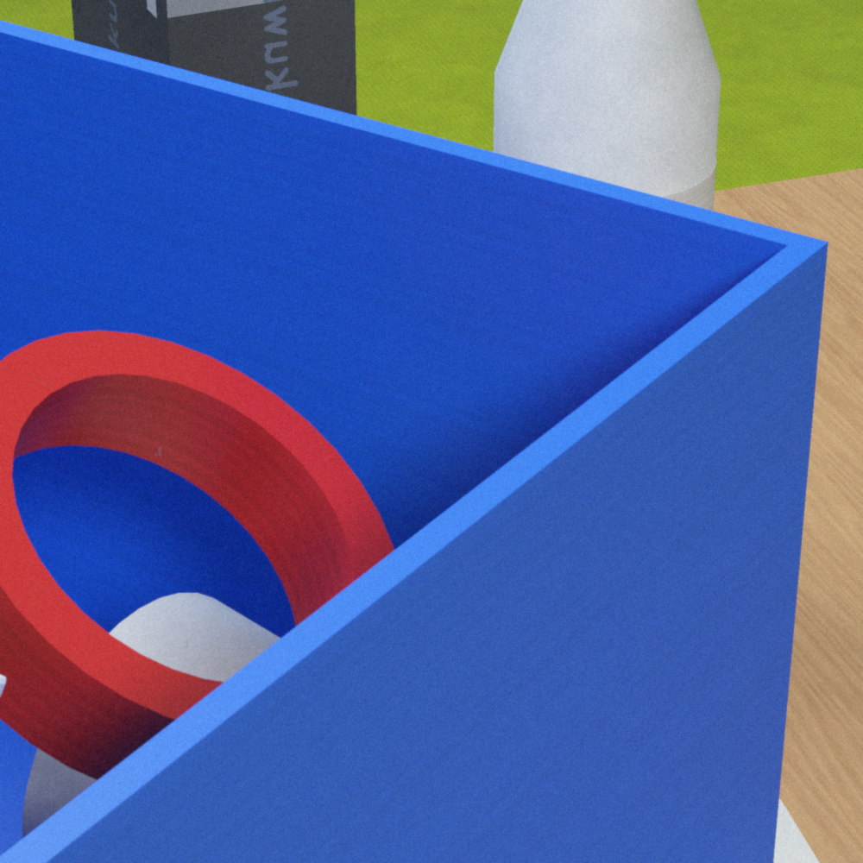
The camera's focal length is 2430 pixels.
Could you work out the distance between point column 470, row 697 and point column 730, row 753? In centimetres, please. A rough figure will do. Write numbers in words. thirteen centimetres
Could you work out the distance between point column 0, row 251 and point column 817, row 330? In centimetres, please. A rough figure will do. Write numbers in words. twenty-three centimetres
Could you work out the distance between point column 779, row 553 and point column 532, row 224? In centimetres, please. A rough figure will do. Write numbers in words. nine centimetres
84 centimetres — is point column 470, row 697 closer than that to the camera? yep
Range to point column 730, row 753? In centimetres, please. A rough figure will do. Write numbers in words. fifty-two centimetres
